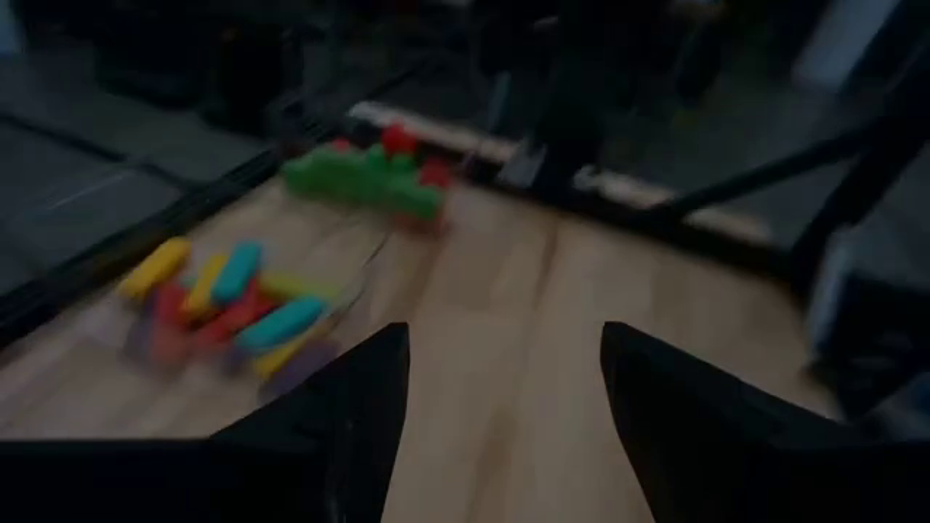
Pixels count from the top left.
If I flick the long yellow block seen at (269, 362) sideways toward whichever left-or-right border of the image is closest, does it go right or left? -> left
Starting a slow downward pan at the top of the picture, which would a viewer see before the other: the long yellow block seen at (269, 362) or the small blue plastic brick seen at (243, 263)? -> the small blue plastic brick
